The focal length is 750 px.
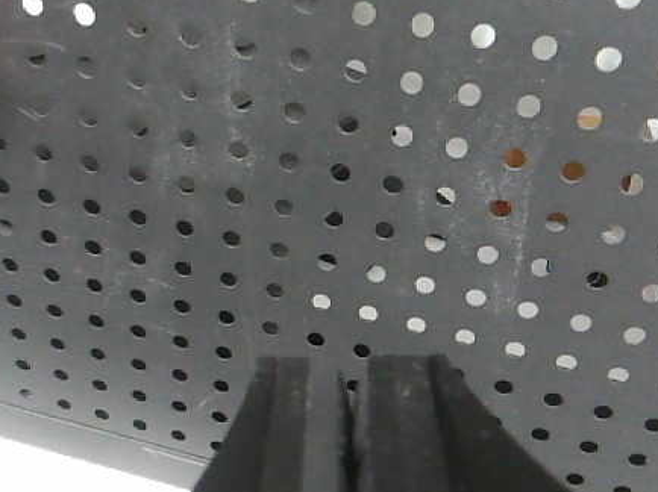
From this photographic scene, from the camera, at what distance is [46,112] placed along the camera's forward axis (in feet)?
0.786

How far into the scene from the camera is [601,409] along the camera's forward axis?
0.243 m

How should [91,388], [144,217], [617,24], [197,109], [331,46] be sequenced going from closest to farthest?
[617,24] → [331,46] → [197,109] → [144,217] → [91,388]

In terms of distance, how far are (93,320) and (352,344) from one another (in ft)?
0.319

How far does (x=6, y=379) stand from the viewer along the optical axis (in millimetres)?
305

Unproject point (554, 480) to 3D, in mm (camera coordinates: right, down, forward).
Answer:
(23, 24, 79)

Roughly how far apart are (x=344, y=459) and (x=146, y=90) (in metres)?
0.166

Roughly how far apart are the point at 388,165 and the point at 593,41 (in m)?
0.064

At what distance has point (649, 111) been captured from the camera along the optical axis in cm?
18.9

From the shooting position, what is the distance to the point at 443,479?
0.084 m

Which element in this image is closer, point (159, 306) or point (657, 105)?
point (657, 105)

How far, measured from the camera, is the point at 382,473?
84 mm

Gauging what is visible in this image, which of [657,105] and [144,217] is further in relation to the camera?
[144,217]

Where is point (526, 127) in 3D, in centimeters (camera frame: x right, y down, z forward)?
(5.3, -3.2, 19.9)

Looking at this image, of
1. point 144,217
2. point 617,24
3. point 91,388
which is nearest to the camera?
point 617,24

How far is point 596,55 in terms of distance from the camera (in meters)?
0.186

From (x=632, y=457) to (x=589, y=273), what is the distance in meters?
0.075

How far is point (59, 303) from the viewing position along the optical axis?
0.275 meters

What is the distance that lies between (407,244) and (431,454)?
0.461 ft

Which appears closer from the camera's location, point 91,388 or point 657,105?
point 657,105

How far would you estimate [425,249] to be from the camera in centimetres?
22.5

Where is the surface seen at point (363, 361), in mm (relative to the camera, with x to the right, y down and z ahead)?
(11, 38, 251)

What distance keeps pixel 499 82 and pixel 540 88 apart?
0.011 m
